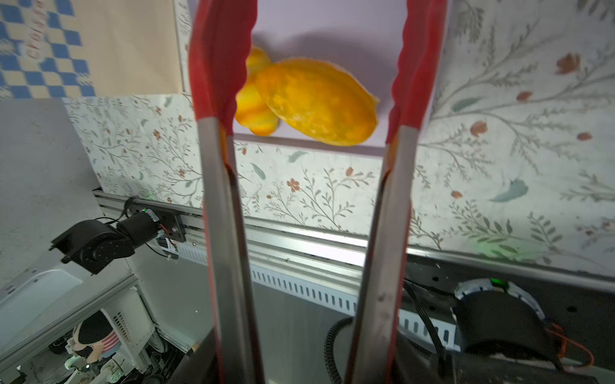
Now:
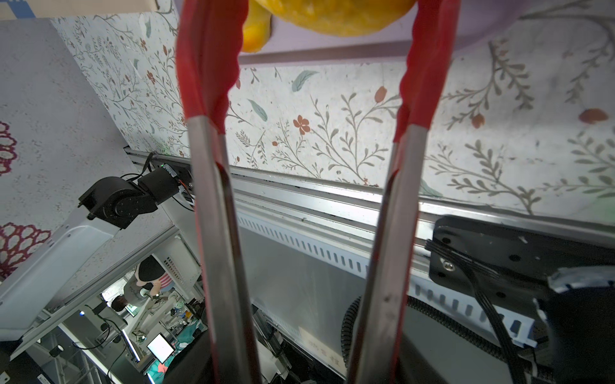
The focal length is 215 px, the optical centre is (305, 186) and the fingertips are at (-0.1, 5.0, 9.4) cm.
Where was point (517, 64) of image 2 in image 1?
[419, 165]
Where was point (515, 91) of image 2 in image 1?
[421, 178]
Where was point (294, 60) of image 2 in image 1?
[292, 145]
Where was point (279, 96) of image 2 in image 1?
[277, 164]
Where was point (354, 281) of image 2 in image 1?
[328, 315]
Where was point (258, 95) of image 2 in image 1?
[260, 161]
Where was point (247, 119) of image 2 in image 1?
[247, 176]
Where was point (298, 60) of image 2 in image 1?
[294, 145]
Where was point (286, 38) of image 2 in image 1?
[288, 132]
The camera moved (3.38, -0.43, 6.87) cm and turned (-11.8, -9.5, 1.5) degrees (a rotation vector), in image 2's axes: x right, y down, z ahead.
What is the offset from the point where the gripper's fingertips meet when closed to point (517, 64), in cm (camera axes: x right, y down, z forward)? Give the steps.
Same point in image 1: (419, 165)
Lens distortion: small, but non-square pixels can throw off triangulation
Depth by eye ≈ 10.9 cm
Right of the camera ≈ 10.8 cm
Down from the camera ≈ -5.8 cm
Offset = (right, down, depth) − fingertips = (10.8, -5.8, 10.9) − (-0.1, 5.0, 9.4) = (10.9, -10.8, 1.5) cm
Between the fingers? no
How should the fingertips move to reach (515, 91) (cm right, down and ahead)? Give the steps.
Same point in image 1: (421, 178)
Lens distortion: small
Corrected for the turn = (421, 178) rotated by (11.8, 9.5, -1.5) degrees = (476, 125)
Parallax in x = 476 − 515 = -39 px
Pixels from centre = 476 − 305 = 171 px
Depth = (focal length × move right − pixels from centre × move ahead) / parallax = (215 × 3.38 − 171 × 6.87) / (-39) = (726.7 − 1174.77) / (-39) = -448.07 / (-39) = 11.5 cm
Right of the camera ≈ 11.3 cm
Down from the camera ≈ -4.8 cm
Offset = (right, down, depth) − fingertips = (11.3, -4.8, 11.5) − (-0.1, 5.0, 9.4) = (11.4, -9.8, 2.1) cm
Between the fingers? no
